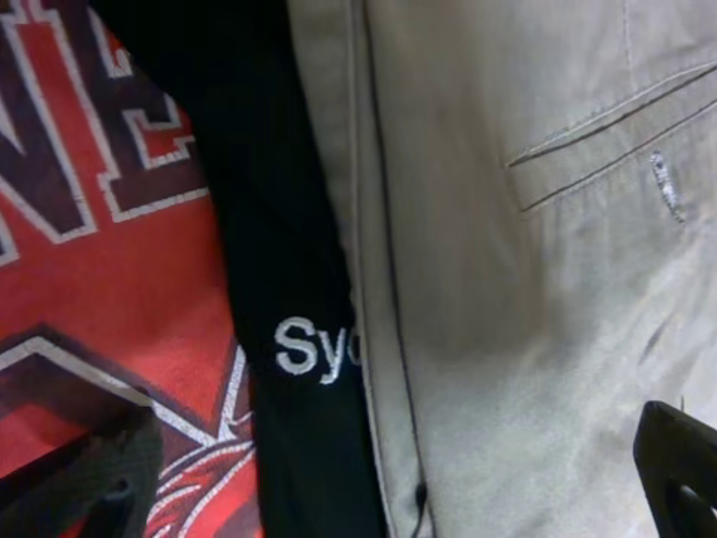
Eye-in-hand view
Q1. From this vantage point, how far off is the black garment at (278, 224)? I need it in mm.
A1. 93

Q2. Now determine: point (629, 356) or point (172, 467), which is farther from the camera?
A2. point (629, 356)

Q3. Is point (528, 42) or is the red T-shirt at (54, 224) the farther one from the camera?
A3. point (528, 42)

